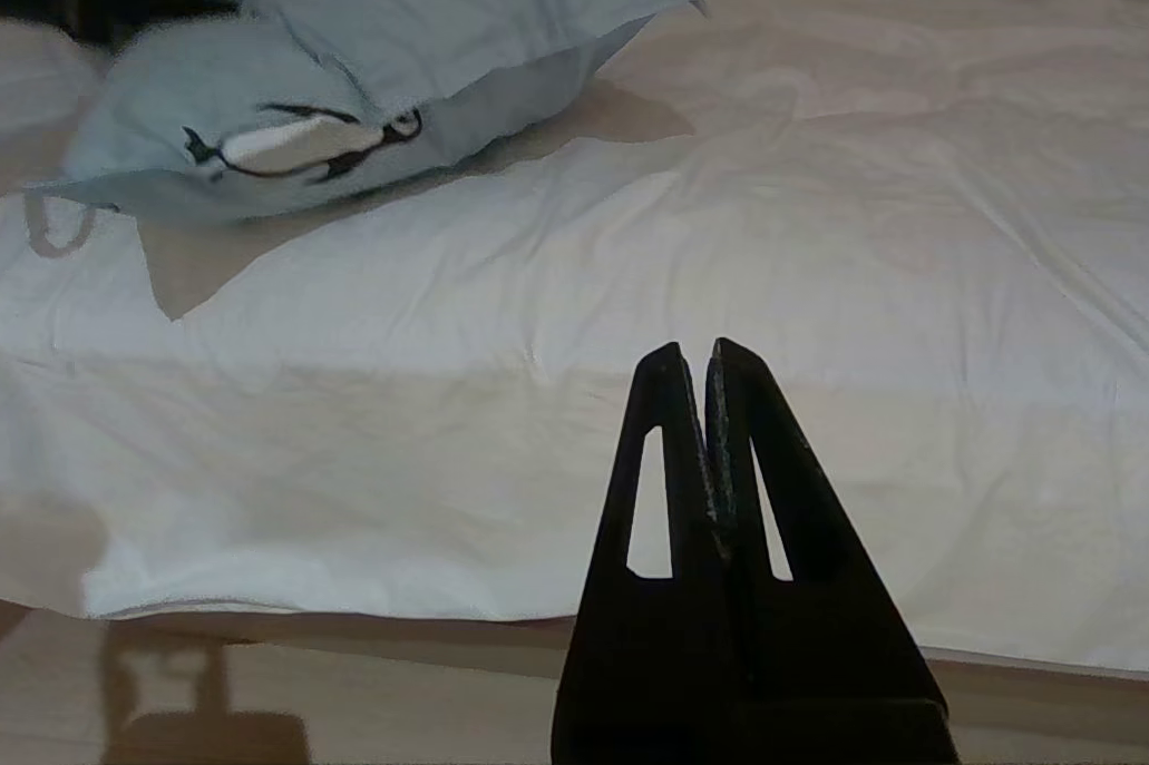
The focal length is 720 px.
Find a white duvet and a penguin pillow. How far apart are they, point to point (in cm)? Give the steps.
White duvet: at (992, 196), depth ≈ 45.4 cm
Penguin pillow: at (284, 107), depth ≈ 36.3 cm
Offset in the image plane ≈ 40.1 cm
Depth offset = 45.4 − 36.3 = 9.1 cm
Distance = √(offset in the image plane² + depth offset²) = √(40.1² + 9.1²) = 41.1 cm
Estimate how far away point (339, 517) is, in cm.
48.4
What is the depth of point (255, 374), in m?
0.413
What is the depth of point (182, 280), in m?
0.422
